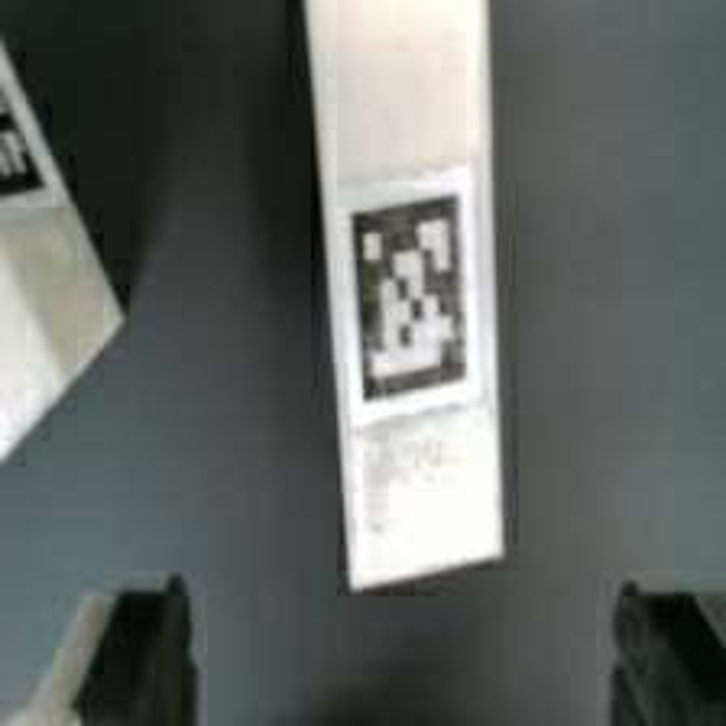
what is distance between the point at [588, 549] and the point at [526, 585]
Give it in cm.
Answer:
About 1.7 centimeters
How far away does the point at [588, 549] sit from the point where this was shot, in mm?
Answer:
About 137 millimeters
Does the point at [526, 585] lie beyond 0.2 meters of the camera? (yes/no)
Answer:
No
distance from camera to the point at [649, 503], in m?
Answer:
About 0.137 meters
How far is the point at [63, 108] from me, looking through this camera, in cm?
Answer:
About 10.9 centimeters
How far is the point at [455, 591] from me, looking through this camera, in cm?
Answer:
About 13.4 centimeters
